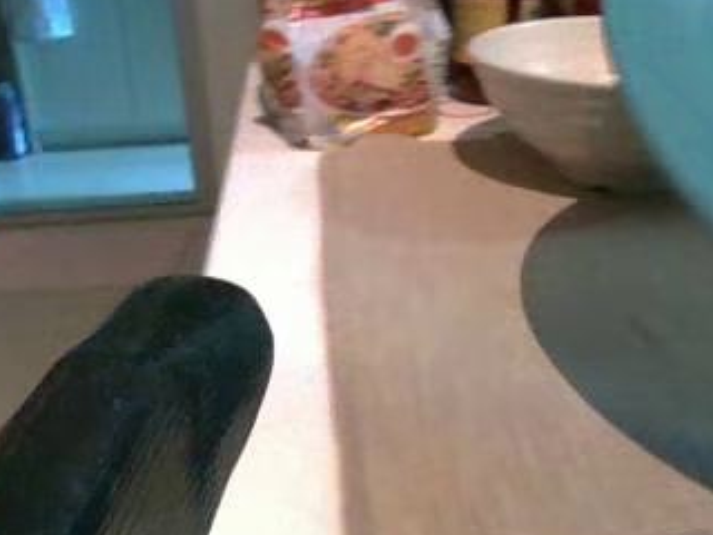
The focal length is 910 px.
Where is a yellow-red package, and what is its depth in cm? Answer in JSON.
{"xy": [353, 50], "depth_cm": 48.9}
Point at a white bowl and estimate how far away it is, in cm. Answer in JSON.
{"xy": [551, 108], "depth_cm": 38.7}
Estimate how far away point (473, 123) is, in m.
0.529
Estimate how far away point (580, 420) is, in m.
0.259
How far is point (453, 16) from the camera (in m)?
0.568
